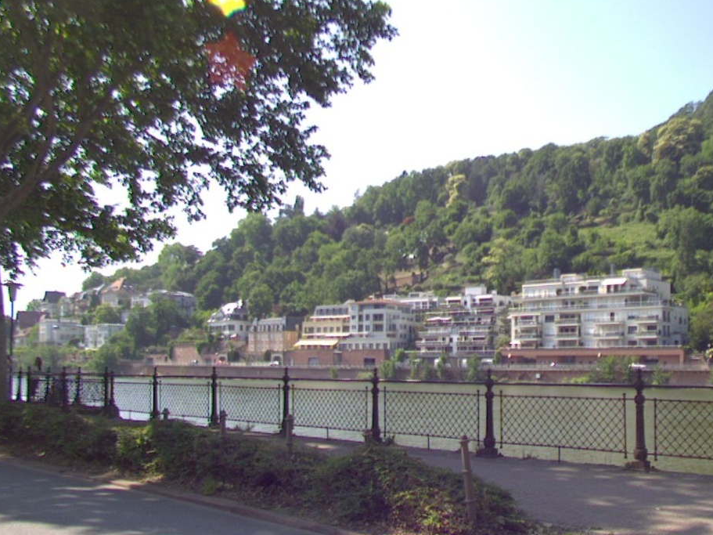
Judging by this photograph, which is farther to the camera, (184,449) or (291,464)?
(184,449)

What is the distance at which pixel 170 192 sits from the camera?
89.9ft

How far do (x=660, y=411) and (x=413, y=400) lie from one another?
14.1 feet

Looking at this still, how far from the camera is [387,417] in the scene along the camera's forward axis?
13.0m

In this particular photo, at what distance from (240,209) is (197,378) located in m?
8.43

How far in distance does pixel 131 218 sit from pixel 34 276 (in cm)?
1542

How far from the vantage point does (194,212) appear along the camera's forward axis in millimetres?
25431

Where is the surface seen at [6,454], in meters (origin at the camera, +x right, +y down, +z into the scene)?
(-5.81, 3.07, 13.50)

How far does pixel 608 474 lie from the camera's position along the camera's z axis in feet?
31.0

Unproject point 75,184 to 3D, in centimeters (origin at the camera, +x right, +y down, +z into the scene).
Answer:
(-1039, -292, 3079)

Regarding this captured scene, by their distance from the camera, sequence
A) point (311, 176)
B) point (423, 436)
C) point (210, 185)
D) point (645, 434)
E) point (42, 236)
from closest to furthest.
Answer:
1. point (645, 434)
2. point (423, 436)
3. point (311, 176)
4. point (210, 185)
5. point (42, 236)

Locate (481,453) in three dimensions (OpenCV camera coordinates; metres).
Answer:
(1.89, 2.73, 11.48)

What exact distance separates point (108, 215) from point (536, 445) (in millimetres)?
23553

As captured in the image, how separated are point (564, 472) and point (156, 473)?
5356mm

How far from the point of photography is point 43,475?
11.5 m

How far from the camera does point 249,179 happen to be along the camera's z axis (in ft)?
79.6

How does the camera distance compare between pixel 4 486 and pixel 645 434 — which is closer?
pixel 645 434

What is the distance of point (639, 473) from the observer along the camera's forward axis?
9.44 m

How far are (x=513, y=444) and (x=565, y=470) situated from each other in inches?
53.0

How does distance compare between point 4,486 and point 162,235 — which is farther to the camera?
point 162,235

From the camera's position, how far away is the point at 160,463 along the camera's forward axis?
10.2 metres

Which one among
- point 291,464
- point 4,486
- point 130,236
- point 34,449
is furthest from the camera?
point 130,236

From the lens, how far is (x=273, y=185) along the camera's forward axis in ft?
79.2
